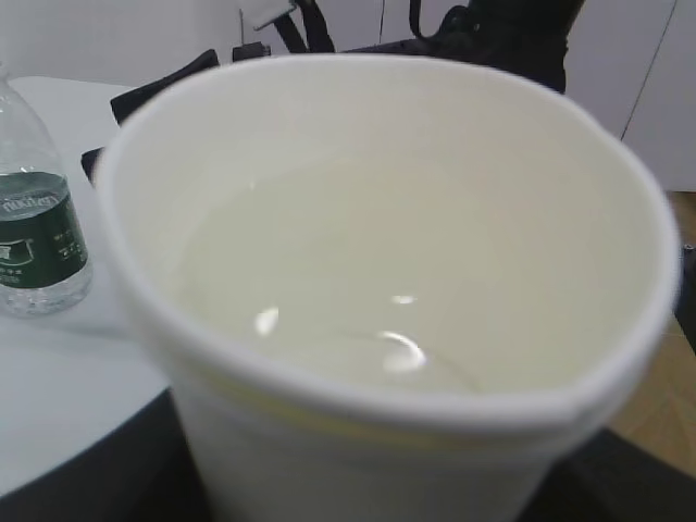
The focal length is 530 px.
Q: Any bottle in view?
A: Yes.
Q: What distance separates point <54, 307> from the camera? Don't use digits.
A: Thirty-five centimetres.
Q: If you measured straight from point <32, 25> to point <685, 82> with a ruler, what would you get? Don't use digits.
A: One hundred twenty-five centimetres.
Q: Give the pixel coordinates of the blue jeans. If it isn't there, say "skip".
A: skip
